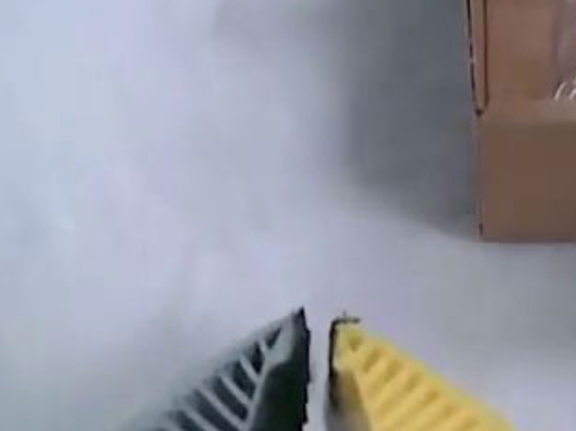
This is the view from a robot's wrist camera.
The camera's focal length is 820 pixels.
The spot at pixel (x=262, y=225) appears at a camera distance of 7.4 inches.
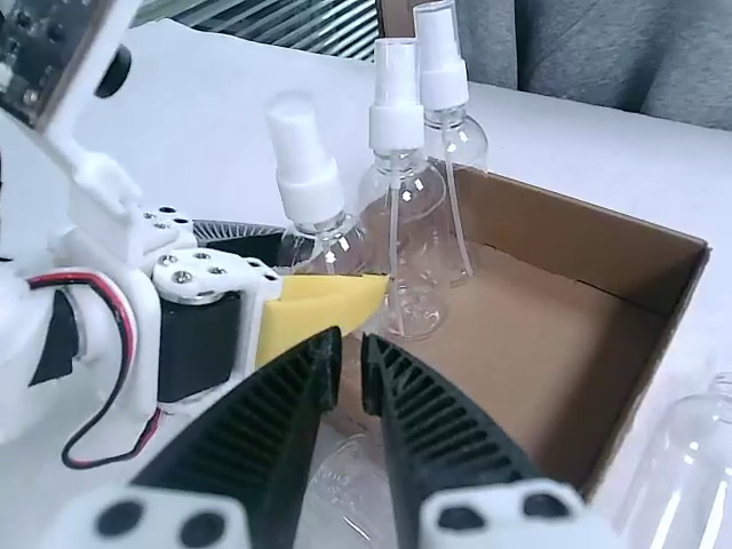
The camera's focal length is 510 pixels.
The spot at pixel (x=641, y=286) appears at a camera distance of 10.9 inches.
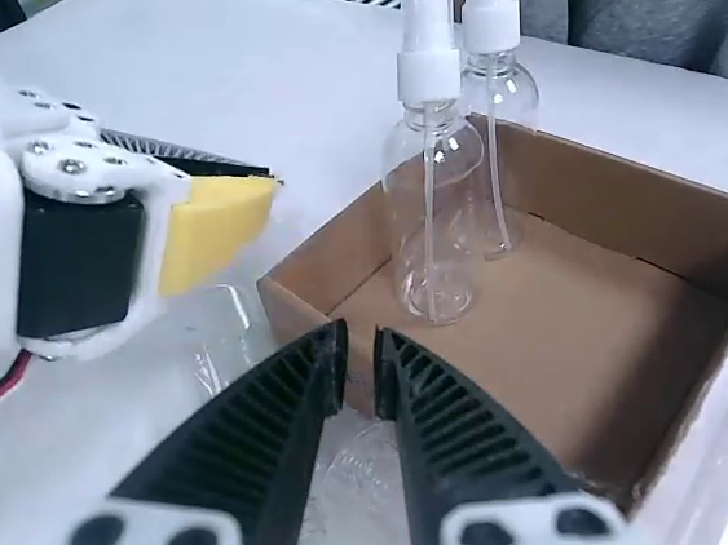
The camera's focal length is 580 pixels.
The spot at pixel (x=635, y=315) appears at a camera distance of 11.1 inches.
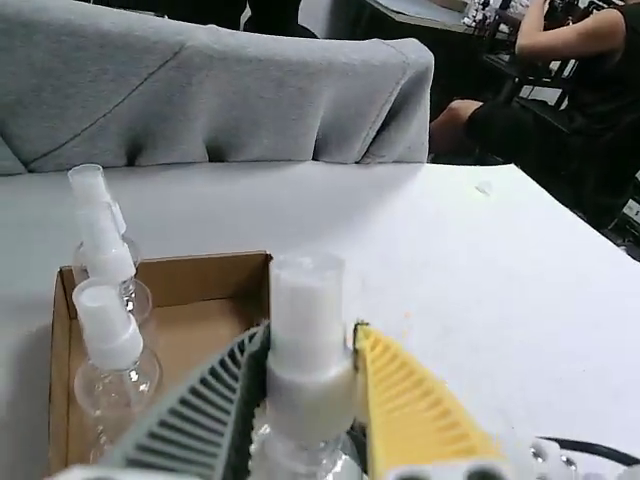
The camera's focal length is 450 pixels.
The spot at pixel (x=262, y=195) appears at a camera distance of 20.1 inches.
